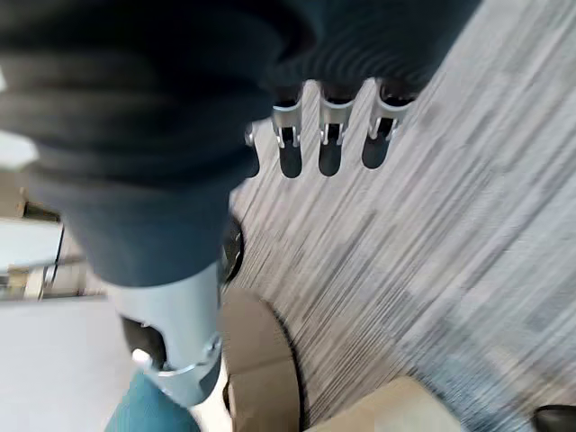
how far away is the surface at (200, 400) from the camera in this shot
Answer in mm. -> 86
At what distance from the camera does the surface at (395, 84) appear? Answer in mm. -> 92
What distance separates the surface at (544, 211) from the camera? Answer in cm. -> 47.6
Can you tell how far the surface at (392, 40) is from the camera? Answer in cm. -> 6.3
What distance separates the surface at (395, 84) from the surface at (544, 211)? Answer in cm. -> 56.0
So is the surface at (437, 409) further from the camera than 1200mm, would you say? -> no
